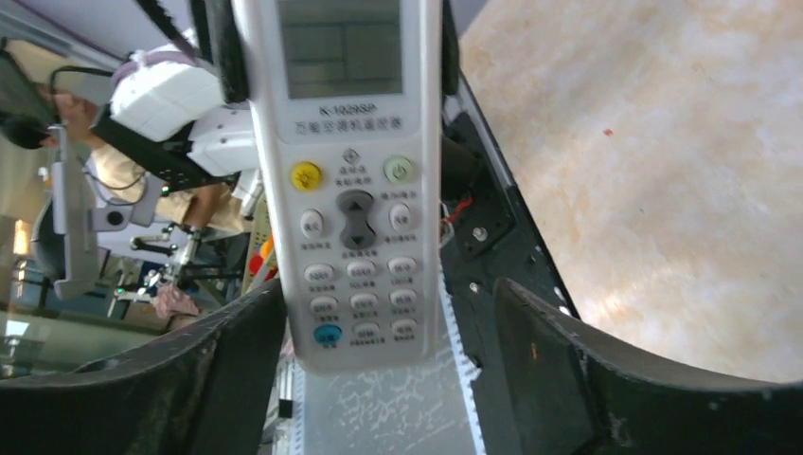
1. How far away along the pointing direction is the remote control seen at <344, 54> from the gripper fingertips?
14 millimetres
